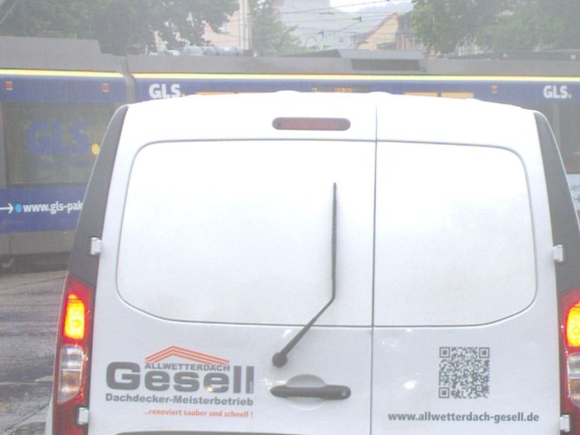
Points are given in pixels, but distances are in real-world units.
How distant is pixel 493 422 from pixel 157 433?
99cm

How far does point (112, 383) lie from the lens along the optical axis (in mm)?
6943

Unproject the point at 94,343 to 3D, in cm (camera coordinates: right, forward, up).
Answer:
(-58, 695, -37)

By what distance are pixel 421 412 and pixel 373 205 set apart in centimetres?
62

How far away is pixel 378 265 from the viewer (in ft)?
22.5

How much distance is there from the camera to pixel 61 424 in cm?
704

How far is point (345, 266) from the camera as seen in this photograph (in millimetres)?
6845

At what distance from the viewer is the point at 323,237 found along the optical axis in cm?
687

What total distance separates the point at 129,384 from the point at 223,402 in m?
0.29

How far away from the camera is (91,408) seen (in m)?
6.86

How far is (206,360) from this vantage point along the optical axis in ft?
22.6

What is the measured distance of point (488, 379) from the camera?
6.83 metres

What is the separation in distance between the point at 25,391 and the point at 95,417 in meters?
0.22

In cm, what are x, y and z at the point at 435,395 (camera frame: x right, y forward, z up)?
(43, 682, -52)

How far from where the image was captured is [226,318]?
6.87 meters

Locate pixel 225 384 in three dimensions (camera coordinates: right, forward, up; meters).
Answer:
(-0.19, 6.86, -0.49)

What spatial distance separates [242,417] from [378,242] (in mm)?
654

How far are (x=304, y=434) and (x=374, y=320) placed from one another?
39 cm
